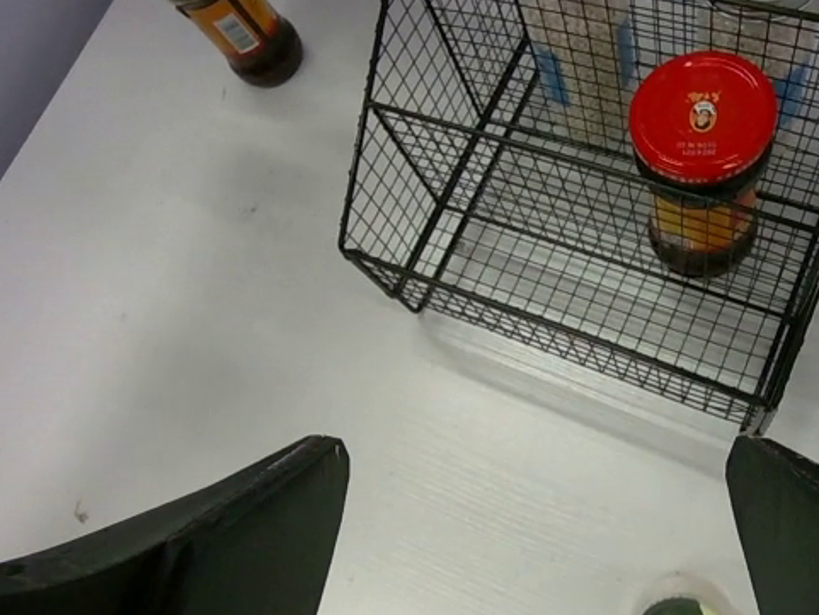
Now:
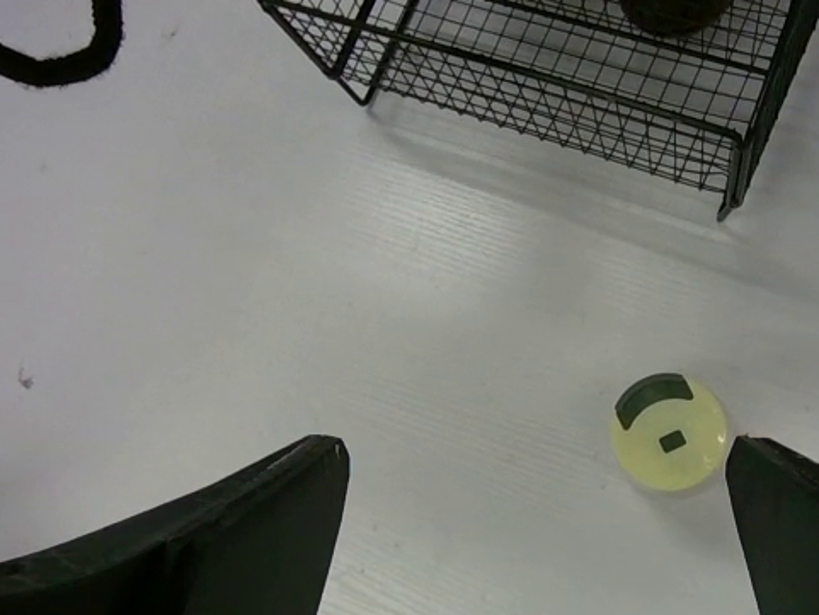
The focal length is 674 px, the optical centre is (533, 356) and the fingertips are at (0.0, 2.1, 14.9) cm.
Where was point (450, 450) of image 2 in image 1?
out of view
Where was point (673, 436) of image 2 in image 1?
out of view
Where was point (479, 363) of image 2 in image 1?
[507, 546]
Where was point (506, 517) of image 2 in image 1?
out of view
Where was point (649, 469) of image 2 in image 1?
out of view
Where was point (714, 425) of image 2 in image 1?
out of view
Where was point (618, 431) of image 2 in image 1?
out of view
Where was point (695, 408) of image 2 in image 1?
out of view
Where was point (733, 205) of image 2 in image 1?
[756, 435]
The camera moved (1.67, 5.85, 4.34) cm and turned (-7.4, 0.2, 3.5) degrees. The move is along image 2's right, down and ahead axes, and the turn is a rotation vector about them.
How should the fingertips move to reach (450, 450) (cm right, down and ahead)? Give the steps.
Same point in image 1: out of view, so can't triangulate
Depth by eye ≈ 39.6 cm
Right of the camera = (x - centre x) * depth / focal length = (450 - 533) * 39.6 / 674 = -4.9 cm
Down from the camera = (y - centre y) * depth / focal length = (450 - 356) * 39.6 / 674 = 5.5 cm
Offset = (right, down, depth) - fingertips = (-4.9, 5.5, 39.6) - (0.0, 2.1, 14.9) = (-4.9, 3.4, 24.7) cm
Would closing now pinch that exact spot? no
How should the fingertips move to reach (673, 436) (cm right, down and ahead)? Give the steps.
Same point in image 1: out of view, so can't triangulate
Depth by eye ≈ 26.5 cm
Right of the camera = (x - centre x) * depth / focal length = (673 - 533) * 26.5 / 674 = 5.5 cm
Down from the camera = (y - centre y) * depth / focal length = (436 - 356) * 26.5 / 674 = 3.1 cm
Offset = (right, down, depth) - fingertips = (5.5, 3.1, 26.5) - (0.0, 2.1, 14.9) = (5.5, 1.0, 11.6) cm
Would closing now pinch that exact spot? no
